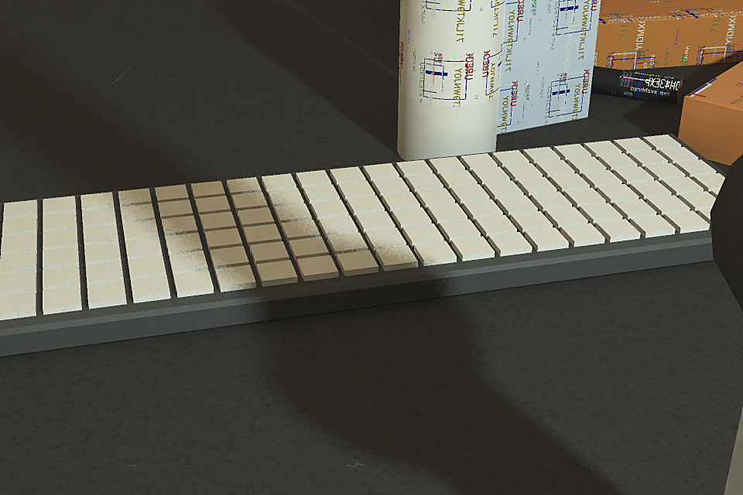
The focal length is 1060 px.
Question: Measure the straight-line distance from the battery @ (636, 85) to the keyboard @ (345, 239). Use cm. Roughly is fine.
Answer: 30

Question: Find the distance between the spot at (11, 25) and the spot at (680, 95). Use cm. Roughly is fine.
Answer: 53

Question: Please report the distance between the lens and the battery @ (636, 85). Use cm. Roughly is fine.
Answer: 72

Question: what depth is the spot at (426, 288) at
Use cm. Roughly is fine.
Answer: 49

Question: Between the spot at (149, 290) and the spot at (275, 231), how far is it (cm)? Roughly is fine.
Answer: 8

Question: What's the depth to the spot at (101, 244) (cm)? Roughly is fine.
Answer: 51

